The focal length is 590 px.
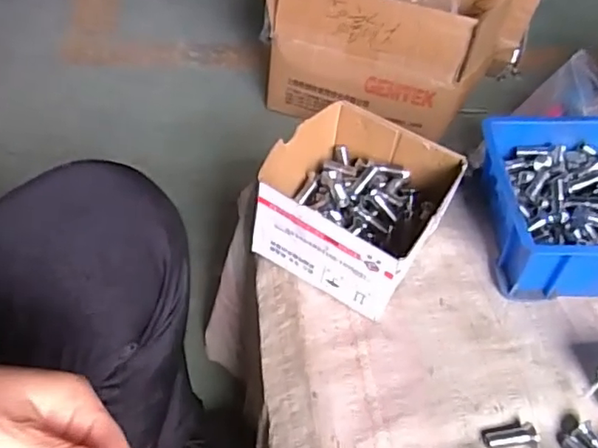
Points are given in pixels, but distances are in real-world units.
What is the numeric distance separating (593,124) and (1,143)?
3.077 ft

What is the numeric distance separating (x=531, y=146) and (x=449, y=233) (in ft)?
0.409

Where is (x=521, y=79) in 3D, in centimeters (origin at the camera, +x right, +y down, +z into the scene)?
(54.3, -35.2, 142.0)

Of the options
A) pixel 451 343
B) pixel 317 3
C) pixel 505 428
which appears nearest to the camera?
pixel 505 428

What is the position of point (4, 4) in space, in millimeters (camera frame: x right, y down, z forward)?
(-671, -502, 1373)

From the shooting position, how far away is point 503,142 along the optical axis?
582 millimetres

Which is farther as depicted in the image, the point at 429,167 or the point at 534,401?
the point at 429,167

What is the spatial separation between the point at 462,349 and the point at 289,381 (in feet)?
0.476

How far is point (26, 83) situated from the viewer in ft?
3.938

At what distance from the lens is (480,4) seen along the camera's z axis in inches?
46.94

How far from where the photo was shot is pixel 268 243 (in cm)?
49.8

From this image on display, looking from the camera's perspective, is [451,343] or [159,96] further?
[159,96]

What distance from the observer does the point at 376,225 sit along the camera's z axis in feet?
1.687

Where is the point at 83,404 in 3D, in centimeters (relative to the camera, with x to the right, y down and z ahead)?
(-9.3, 7.8, 25.5)

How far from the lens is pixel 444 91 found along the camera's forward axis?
41.47 inches

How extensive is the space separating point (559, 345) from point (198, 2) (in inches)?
49.54

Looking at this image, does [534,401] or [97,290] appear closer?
[97,290]

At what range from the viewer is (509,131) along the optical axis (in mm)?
577

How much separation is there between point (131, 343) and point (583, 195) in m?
0.415

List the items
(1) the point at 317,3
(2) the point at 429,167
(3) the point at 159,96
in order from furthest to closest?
(3) the point at 159,96, (1) the point at 317,3, (2) the point at 429,167

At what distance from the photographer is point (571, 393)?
1.497 feet

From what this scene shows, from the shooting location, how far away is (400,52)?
3.392 ft

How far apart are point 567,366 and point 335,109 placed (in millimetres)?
300
